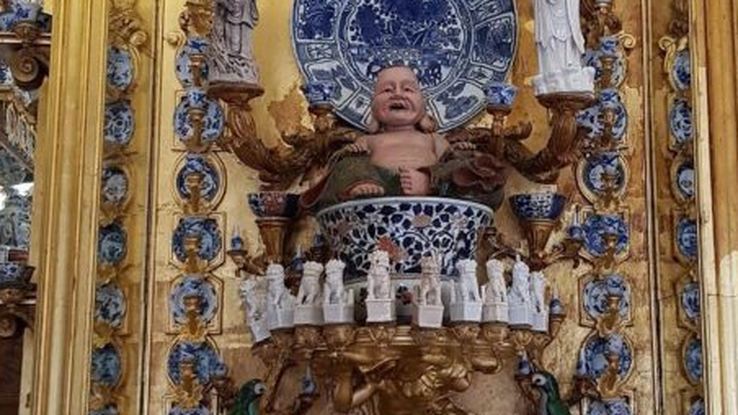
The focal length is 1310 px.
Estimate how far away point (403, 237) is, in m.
2.436
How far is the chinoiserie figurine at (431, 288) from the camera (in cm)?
241.6
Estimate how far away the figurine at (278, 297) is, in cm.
242.7
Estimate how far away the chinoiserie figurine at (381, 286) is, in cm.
255.5
